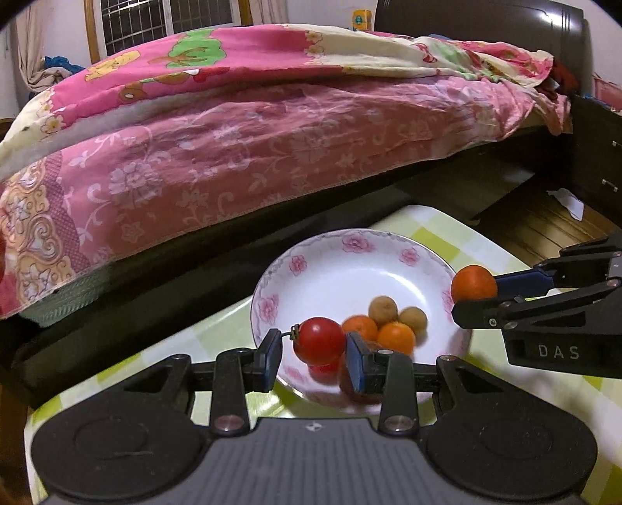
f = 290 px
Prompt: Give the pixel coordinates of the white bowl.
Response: (352, 268)

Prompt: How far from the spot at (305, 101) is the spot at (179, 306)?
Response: 23.3cm

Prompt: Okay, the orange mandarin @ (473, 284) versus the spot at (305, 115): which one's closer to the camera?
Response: the orange mandarin @ (473, 284)

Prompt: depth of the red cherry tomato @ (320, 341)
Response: 13.7cm

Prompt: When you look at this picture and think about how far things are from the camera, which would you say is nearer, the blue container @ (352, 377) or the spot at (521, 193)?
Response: This photo doesn't show any blue container.

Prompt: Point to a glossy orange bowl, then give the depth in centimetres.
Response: I don't see any glossy orange bowl in this image.

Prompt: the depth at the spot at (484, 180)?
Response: 47.3cm

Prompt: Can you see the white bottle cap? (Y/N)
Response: N

